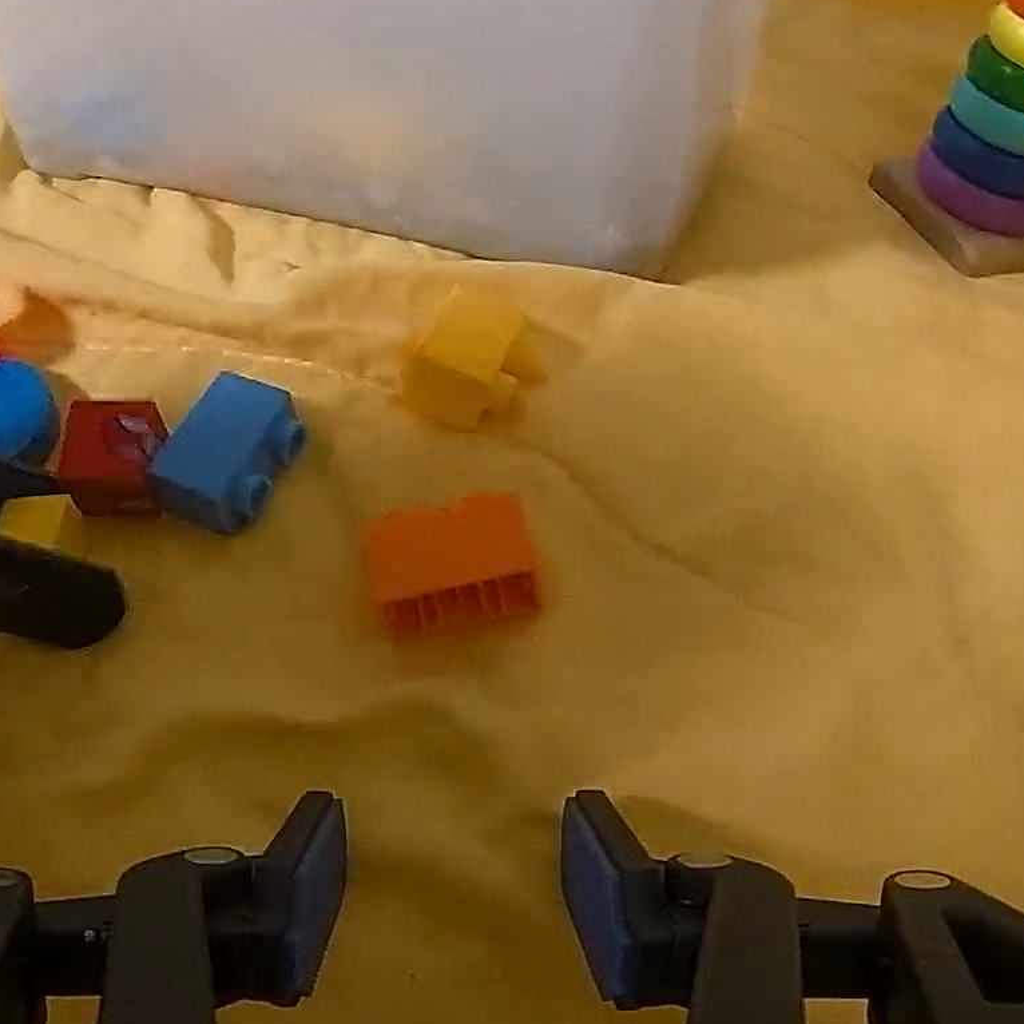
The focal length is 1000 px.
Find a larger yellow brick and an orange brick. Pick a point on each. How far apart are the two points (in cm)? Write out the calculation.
Larger yellow brick: pixel (468, 354), depth ≈ 21.7 cm
Orange brick: pixel (455, 568), depth ≈ 18.3 cm
Offset across the image ≈ 4.8 cm
Depth offset = 21.7 - 18.3 = 3.4 cm
Total distance = sqrt(offset across the image^2 + depth offset^2) = sqrt(4.8^2 + 3.4^2) = 5.9 cm
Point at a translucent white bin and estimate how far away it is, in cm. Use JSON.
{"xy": [361, 20], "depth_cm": 21.6}
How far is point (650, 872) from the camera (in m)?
0.10
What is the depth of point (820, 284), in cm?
26.4
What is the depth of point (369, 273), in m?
0.24
